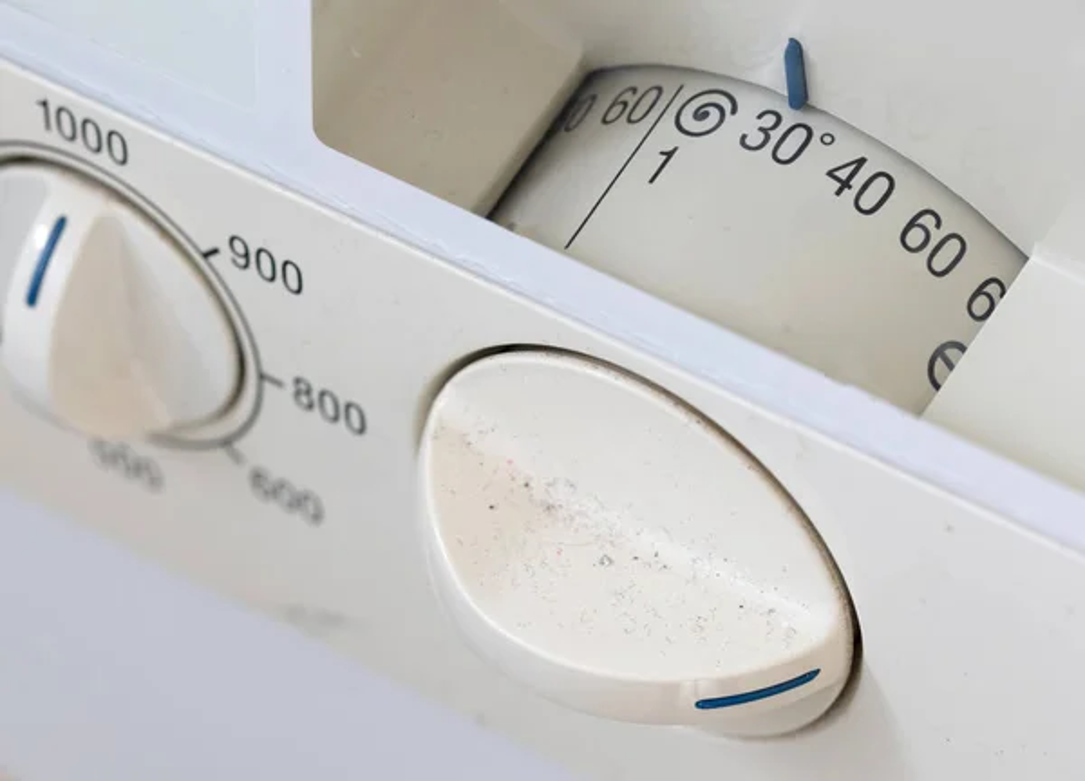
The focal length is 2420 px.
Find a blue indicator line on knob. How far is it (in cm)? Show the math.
Location: (756, 693)
Edge pixels: (697, 707), (820, 671)
Size in the image = √((820 - 697)² + (707 - 671)²) = 128 px
True size ≈ 1.2 cm
Depth = focal length · true size / size in the image = 2420 · 1.2 / 128 = 22.7 cm
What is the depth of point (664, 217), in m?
0.243
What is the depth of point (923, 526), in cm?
21.2
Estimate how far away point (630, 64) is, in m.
0.268
